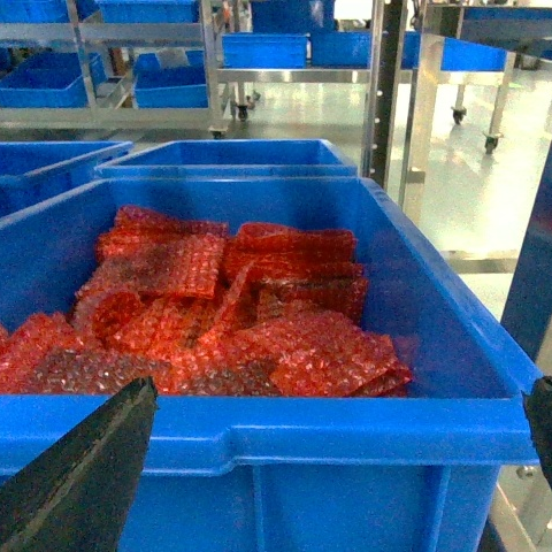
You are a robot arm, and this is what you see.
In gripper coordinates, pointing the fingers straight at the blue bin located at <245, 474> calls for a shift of 2.7 cm to the left and 6.9 cm down.
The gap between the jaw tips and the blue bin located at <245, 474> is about 8.0 cm.
